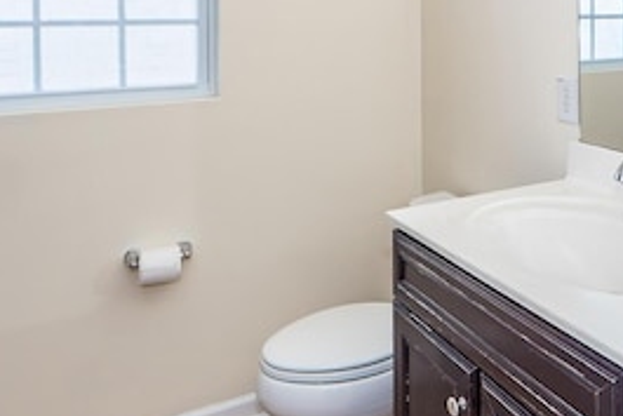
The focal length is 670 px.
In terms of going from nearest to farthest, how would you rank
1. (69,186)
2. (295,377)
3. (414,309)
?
(414,309)
(295,377)
(69,186)

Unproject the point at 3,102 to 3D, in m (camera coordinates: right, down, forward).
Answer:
(-0.85, -0.32, 2.11)

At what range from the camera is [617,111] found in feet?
5.12

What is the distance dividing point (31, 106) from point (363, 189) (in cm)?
106

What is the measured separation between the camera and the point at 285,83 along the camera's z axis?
2.28 m

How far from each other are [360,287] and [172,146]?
84cm

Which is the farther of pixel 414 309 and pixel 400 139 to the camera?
pixel 400 139

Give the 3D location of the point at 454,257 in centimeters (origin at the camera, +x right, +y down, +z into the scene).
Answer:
(27, 9, 125)

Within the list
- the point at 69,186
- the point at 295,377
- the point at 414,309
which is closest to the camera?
the point at 414,309

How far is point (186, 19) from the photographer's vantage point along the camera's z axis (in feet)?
7.38

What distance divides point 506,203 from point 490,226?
14 centimetres

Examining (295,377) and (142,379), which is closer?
(295,377)

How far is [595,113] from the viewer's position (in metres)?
1.62

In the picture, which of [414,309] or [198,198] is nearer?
[414,309]

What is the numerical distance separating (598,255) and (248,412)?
145 centimetres

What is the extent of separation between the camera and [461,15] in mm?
2123

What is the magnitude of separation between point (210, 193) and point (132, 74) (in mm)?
445

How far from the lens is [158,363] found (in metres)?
2.34

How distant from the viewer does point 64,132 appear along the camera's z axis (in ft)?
6.92

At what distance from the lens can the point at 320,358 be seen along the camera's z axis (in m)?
1.83

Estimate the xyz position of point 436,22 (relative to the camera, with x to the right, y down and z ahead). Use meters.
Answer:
(0.44, -0.66, 2.29)

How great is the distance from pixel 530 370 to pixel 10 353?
1.63 m

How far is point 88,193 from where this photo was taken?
2.17 meters
